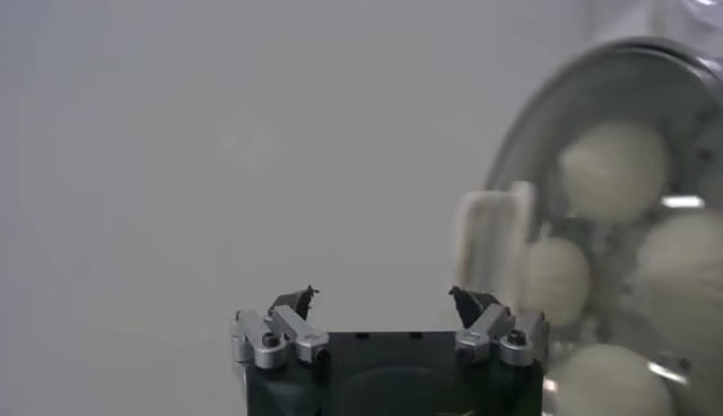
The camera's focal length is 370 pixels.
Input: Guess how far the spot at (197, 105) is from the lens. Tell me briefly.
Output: The depth at the spot at (197, 105) is 0.545 meters.
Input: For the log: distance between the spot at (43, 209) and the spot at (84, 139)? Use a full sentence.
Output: Between the spot at (43, 209) and the spot at (84, 139), the distance is 0.109 meters.
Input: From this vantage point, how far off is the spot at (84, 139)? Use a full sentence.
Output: The photo places the spot at (84, 139) at a depth of 0.523 meters.
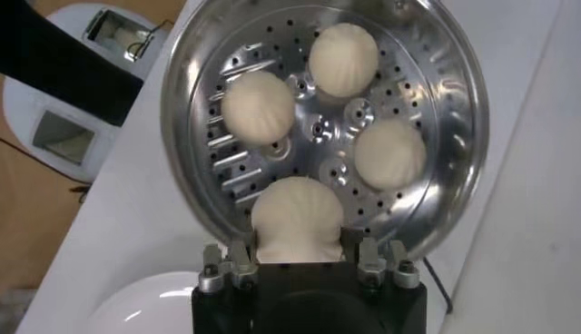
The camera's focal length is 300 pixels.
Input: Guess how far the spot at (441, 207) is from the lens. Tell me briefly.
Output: The depth at the spot at (441, 207) is 0.292 meters.
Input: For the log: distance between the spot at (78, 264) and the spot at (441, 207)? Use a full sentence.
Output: Between the spot at (78, 264) and the spot at (441, 207), the distance is 0.501 meters.
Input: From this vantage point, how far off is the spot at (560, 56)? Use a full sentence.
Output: The photo places the spot at (560, 56) at a depth of 0.526 meters.
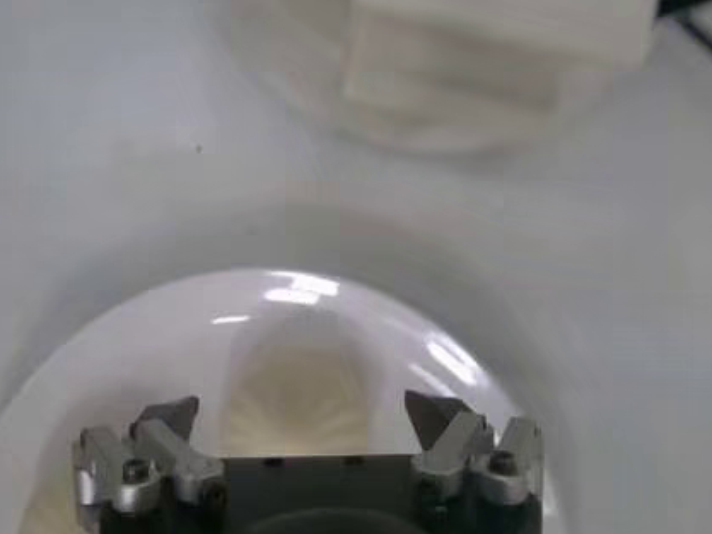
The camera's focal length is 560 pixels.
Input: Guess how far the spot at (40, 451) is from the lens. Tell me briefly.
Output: The depth at the spot at (40, 451) is 0.276 meters.
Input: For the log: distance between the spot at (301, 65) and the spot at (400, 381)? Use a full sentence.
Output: Between the spot at (301, 65) and the spot at (400, 381), the distance is 0.205 meters.
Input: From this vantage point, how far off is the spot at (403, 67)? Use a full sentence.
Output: The photo places the spot at (403, 67) at a depth of 0.195 meters.
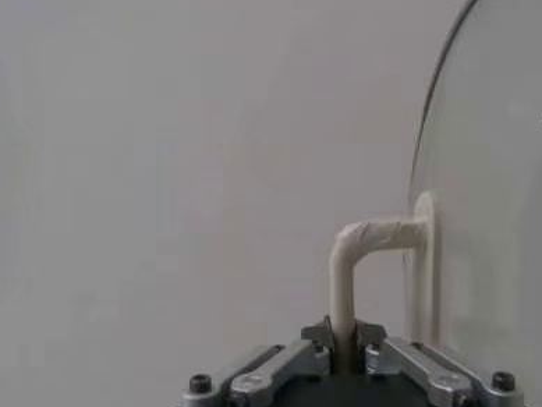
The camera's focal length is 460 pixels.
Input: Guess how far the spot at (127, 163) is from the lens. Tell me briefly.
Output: The depth at the spot at (127, 163) is 0.668 meters.
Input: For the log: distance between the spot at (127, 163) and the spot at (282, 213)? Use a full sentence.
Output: Between the spot at (127, 163) and the spot at (282, 213), the distance is 0.249 meters.
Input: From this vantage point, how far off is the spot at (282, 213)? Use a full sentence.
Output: The photo places the spot at (282, 213) at a depth of 0.562 meters.
